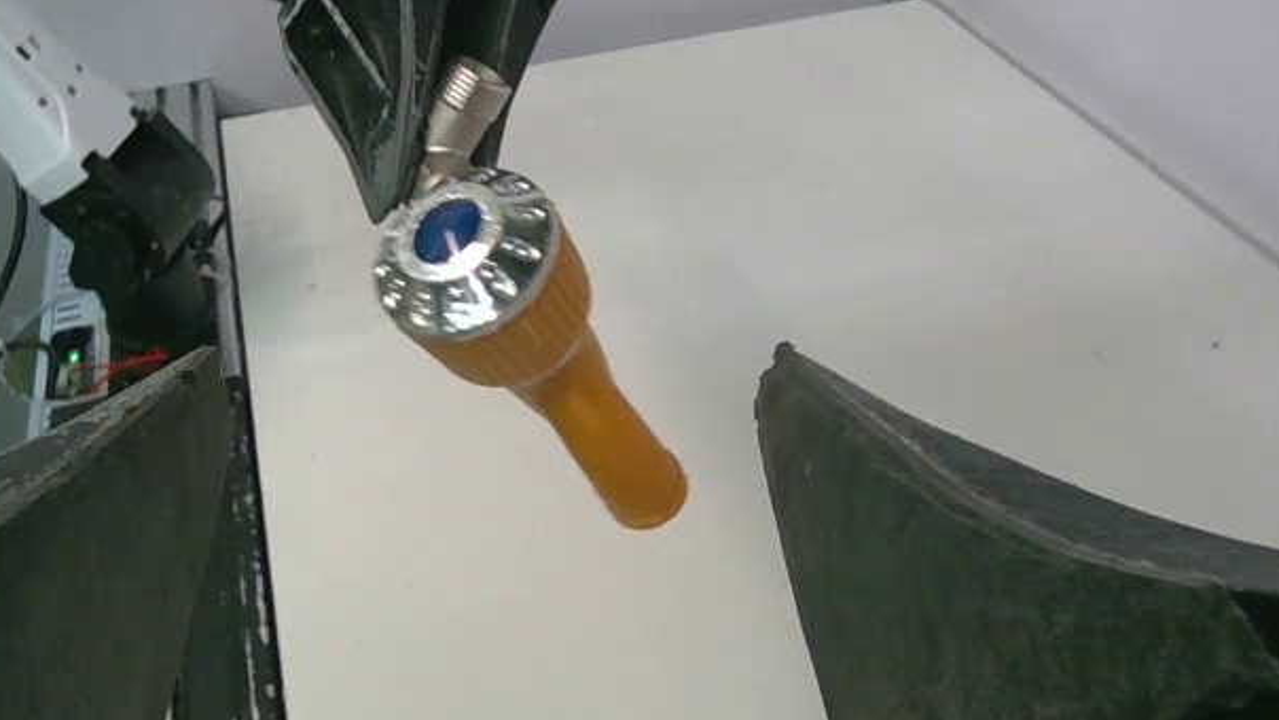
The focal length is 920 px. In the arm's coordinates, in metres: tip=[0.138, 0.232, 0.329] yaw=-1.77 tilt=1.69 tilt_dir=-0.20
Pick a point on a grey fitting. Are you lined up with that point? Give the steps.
Grey fitting: at (475, 92)
Where the gripper would land if lowered vertically: below the picture
Offset right in the picture ≈ -0.008 m
Offset up in the picture ≈ 0.128 m
Picture right, in the arm's axes = (cos(yaw), sin(yaw)) = (cos(-1.77), sin(-1.77)) = (-0.198, -0.980)
Picture up, in the arm's axes = (-sin(yaw), cos(yaw)) = (0.980, -0.198)
Move = offset right * picture right + offset up * picture up = -0.008 * (-0.198, -0.980) + 0.128 * (0.980, -0.198) = (0.127, -0.018) m
Target = tip + move = (0.138, 0.232) + (0.127, -0.018) = (0.265, 0.214) m
Length of the move = sqrt(0.127^2 + (-0.018)^2) = 0.128 m
Lined up (within 0.02 m)? 0.128 >= 0.02, so no
